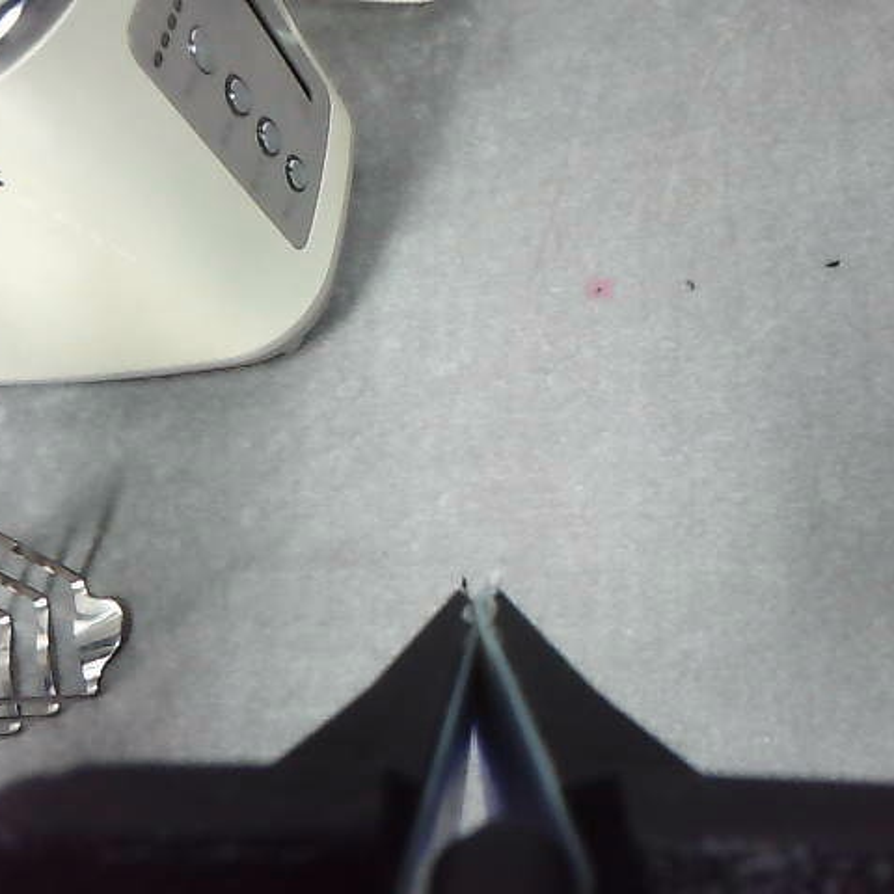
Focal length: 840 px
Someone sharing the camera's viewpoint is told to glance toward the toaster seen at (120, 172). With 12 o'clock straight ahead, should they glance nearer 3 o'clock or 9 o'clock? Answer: 9 o'clock
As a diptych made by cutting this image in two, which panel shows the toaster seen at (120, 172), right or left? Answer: left
